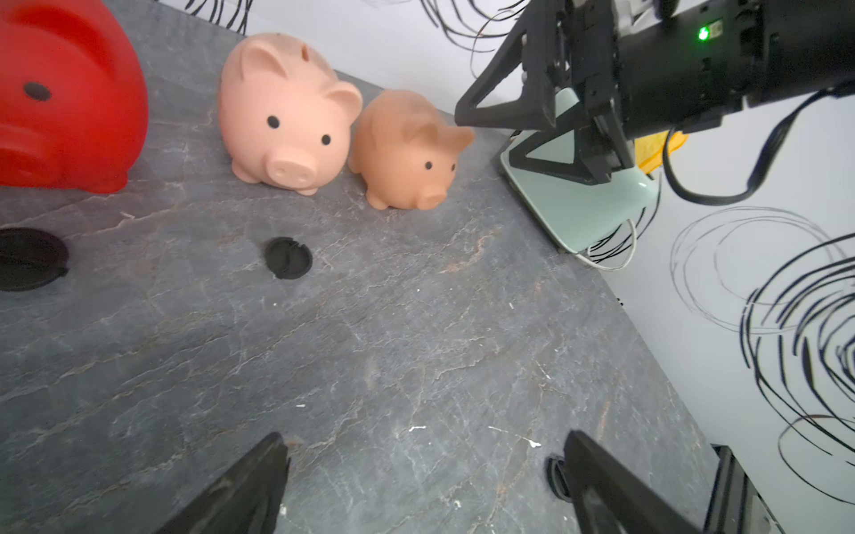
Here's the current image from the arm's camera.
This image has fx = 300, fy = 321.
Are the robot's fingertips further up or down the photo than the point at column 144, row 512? up
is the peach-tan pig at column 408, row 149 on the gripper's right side no
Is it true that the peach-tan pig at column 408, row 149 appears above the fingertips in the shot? yes
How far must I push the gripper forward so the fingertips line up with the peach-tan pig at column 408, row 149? ~23.3 cm
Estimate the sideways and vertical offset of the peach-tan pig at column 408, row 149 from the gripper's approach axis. 1.5 cm left, 5.6 cm up
